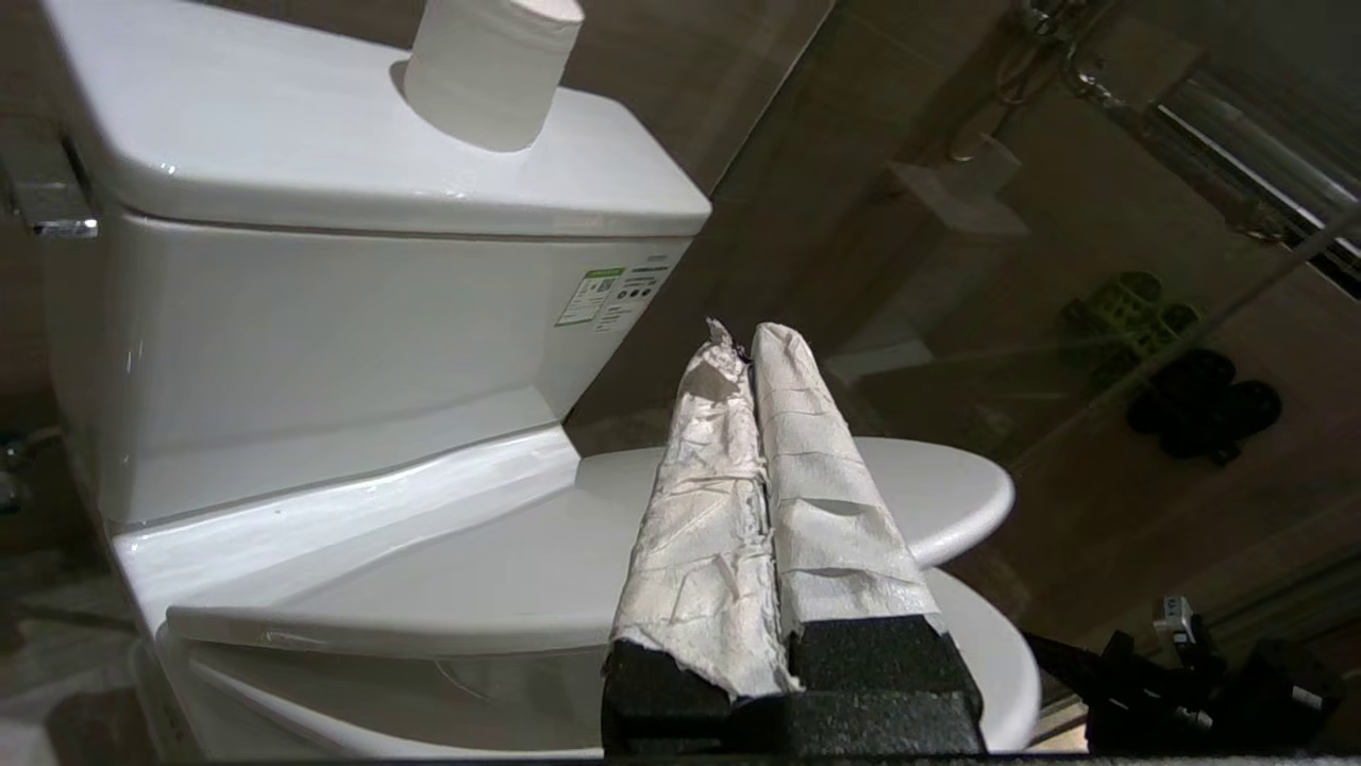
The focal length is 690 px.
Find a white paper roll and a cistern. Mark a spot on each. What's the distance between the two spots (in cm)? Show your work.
White paper roll: at (491, 70), depth ≈ 45.4 cm
Cistern: at (319, 320), depth ≈ 42.9 cm
Gap across the image ≈ 19.7 cm
Depth gap = 45.4 - 42.9 = 2.5 cm
Distance = √(gap across the image² + depth gap²) = √(19.7² + 2.5²) = 19.9 cm
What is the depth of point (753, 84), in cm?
89.6
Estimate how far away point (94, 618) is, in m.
0.819
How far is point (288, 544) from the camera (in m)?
0.554
